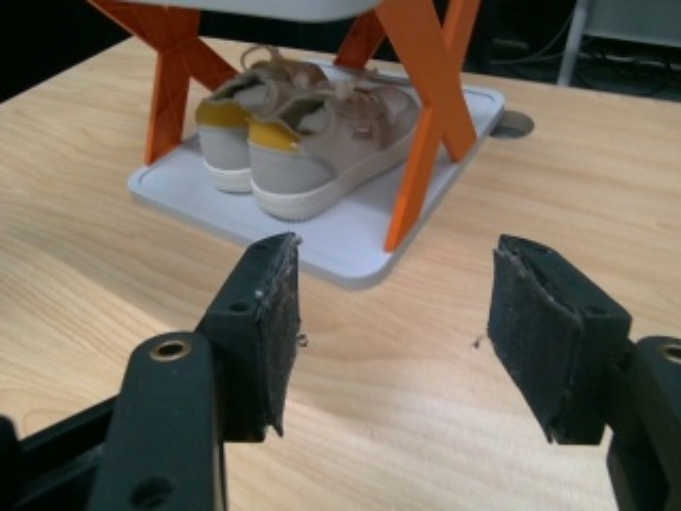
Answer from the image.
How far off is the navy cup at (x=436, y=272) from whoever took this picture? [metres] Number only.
Not in view

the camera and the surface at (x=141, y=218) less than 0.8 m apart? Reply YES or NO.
YES

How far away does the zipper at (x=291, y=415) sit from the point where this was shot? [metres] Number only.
Not in frame

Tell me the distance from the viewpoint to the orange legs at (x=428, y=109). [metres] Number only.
0.267

